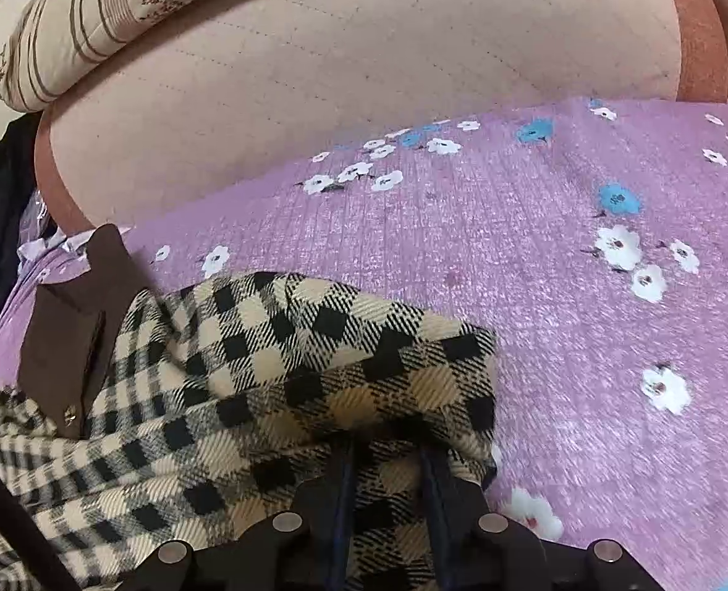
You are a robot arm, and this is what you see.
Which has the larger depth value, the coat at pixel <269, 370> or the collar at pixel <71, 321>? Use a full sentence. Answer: From the camera's viewpoint, the farther of the coat at pixel <269, 370> and the collar at pixel <71, 321> is the collar.
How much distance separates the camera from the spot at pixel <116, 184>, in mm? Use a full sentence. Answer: Looking through the camera, the spot at pixel <116, 184> is about 327 millimeters away.
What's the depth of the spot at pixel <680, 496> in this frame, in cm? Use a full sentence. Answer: The estimated depth of the spot at pixel <680, 496> from the camera is 8 centimeters.
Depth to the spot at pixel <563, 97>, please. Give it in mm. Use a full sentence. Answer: The spot at pixel <563, 97> has a depth from the camera of 259 millimeters.
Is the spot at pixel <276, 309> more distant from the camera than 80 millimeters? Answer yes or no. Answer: Yes.
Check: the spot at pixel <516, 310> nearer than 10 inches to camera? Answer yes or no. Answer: Yes.
